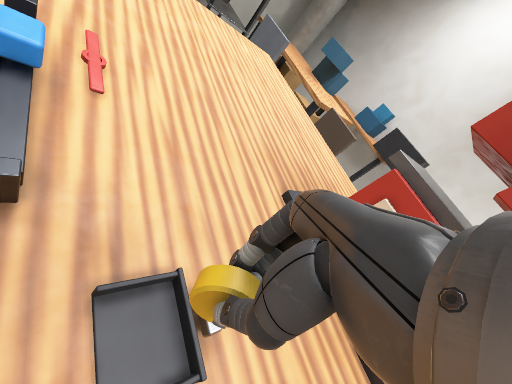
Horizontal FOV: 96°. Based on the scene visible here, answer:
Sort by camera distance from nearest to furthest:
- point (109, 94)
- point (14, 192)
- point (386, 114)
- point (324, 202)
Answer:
point (324, 202) → point (14, 192) → point (109, 94) → point (386, 114)

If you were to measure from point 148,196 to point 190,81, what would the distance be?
386 mm

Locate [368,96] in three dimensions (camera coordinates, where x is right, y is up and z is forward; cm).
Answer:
(158.0, 134.1, 324.2)

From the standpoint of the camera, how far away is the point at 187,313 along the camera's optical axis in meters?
0.24

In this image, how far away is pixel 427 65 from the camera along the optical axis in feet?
9.13

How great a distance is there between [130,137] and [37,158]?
0.397 feet

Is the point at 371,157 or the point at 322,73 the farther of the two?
the point at 371,157

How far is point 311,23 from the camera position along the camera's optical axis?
3135 millimetres

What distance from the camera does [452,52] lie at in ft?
8.62

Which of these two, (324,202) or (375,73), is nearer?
(324,202)

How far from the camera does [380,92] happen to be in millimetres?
3135

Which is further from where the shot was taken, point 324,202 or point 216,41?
point 216,41

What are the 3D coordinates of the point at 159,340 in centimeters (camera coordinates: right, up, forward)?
(-9.5, -14.7, 22.8)

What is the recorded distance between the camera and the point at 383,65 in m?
3.13

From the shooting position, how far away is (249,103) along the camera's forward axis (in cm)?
75.1

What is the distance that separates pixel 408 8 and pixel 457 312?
4240 mm

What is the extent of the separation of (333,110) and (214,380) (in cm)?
190.6

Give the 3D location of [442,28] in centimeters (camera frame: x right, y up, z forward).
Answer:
(218.5, 191.6, 270.6)

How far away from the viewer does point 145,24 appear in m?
0.60

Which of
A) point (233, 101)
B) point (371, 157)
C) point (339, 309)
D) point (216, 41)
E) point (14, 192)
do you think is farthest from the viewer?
point (371, 157)

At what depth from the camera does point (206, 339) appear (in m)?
0.26

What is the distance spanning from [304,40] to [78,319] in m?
3.90

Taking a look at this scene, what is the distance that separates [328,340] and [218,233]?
0.26 m
